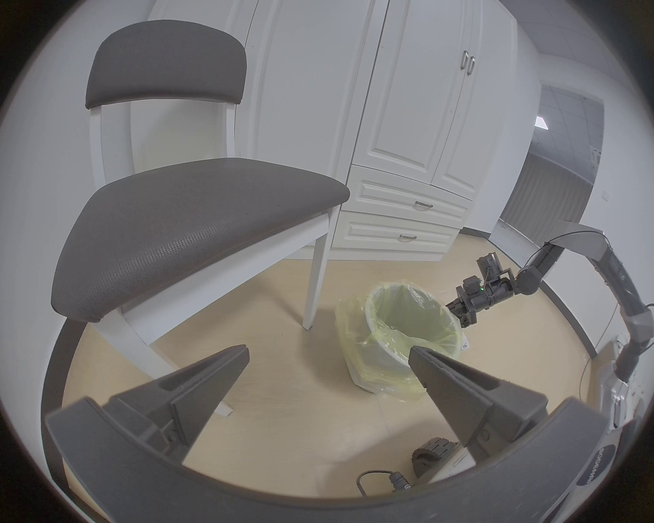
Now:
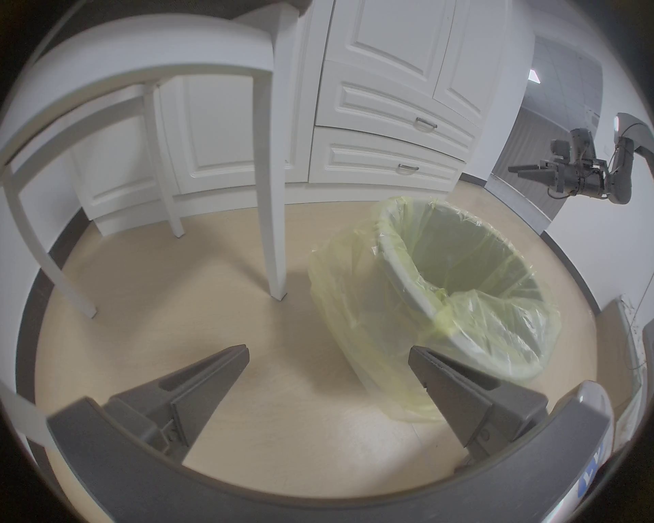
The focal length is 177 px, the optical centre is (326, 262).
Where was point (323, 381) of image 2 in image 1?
[330, 381]
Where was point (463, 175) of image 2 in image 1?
[464, 231]
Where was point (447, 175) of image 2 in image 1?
[442, 240]
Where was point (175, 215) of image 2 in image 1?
hidden
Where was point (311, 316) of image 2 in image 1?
[326, 342]
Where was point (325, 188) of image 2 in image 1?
[343, 250]
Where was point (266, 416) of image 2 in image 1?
[293, 397]
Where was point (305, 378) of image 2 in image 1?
[319, 377]
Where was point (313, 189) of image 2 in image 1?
[334, 251]
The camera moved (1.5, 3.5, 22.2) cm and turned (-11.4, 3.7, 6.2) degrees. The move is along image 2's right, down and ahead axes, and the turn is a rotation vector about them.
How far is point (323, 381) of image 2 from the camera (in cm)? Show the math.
Same point in image 1: (330, 381)
Lens distortion: too large to triangulate
Depth by eye ≈ 25.5 cm
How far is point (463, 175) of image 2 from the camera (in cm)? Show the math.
Same point in image 1: (464, 231)
Lens distortion: too large to triangulate
Depth by eye ≈ 148.9 cm
